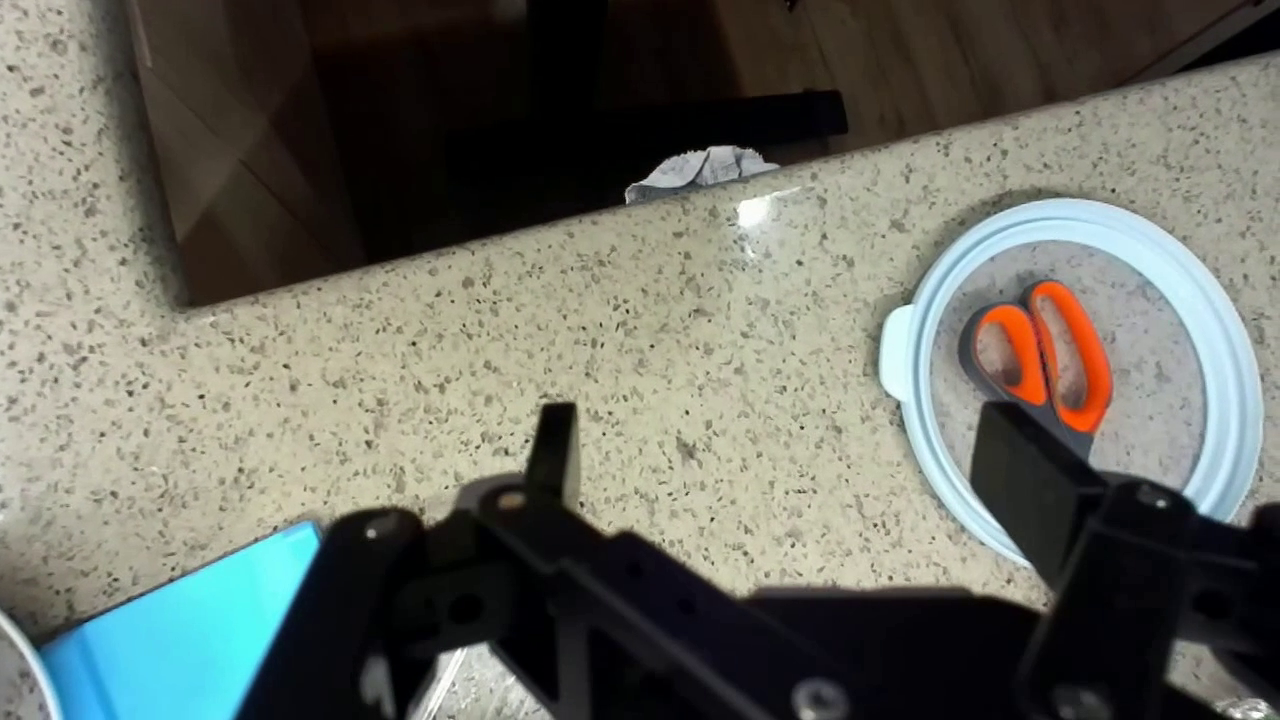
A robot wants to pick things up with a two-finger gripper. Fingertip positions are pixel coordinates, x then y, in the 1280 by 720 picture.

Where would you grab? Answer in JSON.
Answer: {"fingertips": [[1010, 429], [1062, 271]]}

